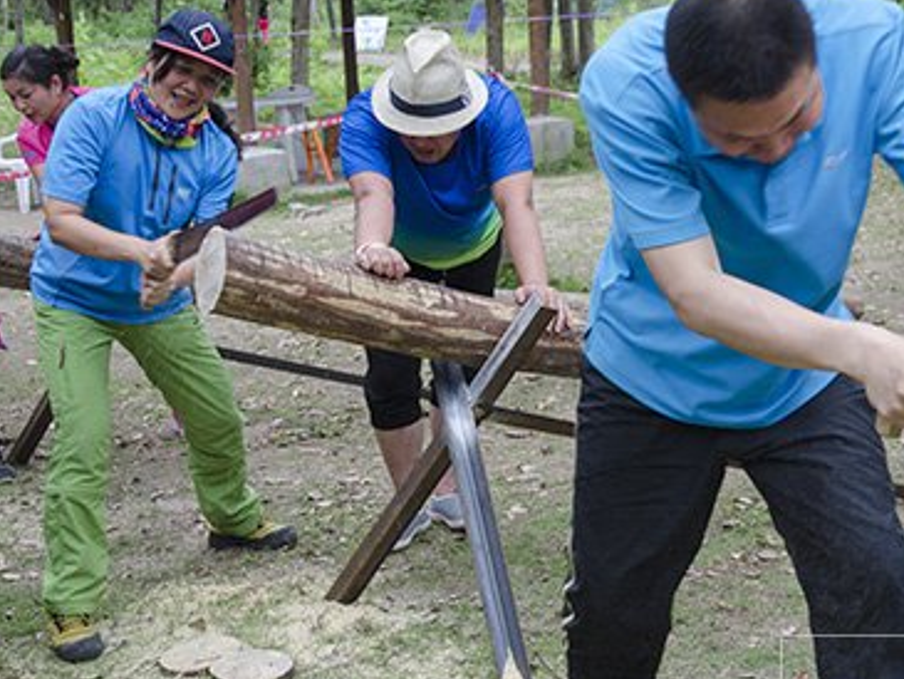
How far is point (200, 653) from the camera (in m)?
4.160
